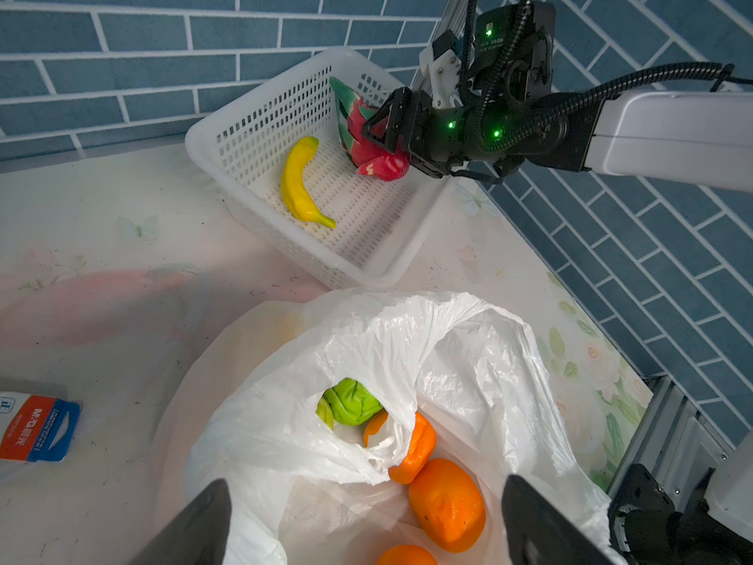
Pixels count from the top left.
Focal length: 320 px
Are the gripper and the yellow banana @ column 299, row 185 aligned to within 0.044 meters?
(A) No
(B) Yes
(A)
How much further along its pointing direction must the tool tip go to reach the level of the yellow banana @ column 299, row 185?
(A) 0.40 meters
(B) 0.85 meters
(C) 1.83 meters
(A)
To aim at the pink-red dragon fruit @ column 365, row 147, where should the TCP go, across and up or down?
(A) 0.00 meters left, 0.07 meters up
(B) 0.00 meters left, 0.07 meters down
(A)
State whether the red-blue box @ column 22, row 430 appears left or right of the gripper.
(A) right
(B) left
(B)
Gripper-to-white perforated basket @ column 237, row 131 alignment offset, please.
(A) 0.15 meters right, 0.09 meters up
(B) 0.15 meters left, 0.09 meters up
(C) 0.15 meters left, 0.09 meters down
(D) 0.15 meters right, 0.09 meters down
(B)
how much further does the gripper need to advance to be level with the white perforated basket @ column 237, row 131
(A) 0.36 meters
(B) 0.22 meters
(A)
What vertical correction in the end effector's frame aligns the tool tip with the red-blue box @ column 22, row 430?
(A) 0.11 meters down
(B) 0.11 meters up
(A)
